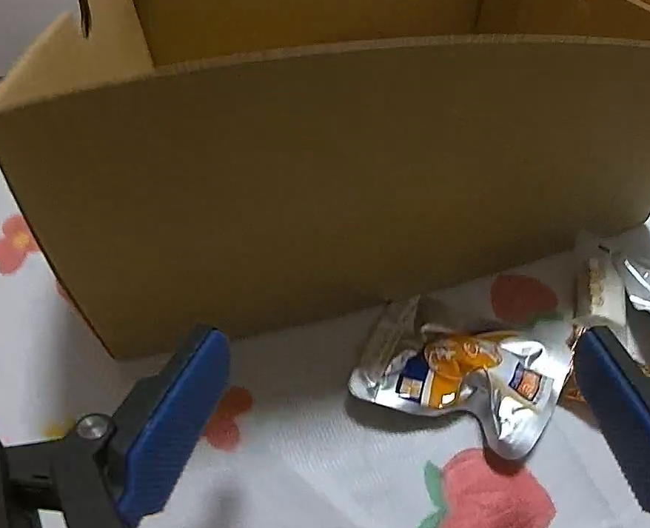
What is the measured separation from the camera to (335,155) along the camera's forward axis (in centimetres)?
13.2

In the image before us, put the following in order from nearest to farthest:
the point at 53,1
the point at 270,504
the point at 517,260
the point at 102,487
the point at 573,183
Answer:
the point at 102,487
the point at 270,504
the point at 573,183
the point at 517,260
the point at 53,1

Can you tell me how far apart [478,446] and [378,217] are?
3.72 inches

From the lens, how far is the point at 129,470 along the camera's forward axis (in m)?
0.070

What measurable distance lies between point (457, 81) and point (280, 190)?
0.205 ft

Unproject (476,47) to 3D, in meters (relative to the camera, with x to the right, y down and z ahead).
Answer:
(0.042, -0.061, 0.113)

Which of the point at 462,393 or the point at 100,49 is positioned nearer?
the point at 462,393

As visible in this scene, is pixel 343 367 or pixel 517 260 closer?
pixel 343 367

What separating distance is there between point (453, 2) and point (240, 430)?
1.142 ft

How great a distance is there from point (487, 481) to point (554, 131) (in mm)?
134

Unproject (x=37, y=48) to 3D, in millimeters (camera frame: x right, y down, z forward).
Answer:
(-108, -71, 127)

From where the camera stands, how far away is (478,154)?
147mm

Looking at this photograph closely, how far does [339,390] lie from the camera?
0.177 m

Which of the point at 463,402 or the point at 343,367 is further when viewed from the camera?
the point at 343,367

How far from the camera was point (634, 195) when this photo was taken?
0.657 feet

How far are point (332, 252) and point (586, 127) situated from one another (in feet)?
0.365

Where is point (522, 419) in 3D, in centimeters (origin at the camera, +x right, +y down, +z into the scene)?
(7.0, 6.0, 15.0)

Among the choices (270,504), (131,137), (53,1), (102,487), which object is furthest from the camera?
(53,1)

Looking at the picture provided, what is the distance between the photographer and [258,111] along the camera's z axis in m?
0.115

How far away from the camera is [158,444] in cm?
8.0

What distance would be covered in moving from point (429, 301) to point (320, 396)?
67 millimetres

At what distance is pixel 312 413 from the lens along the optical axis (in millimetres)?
170

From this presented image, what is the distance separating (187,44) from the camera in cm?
30.0
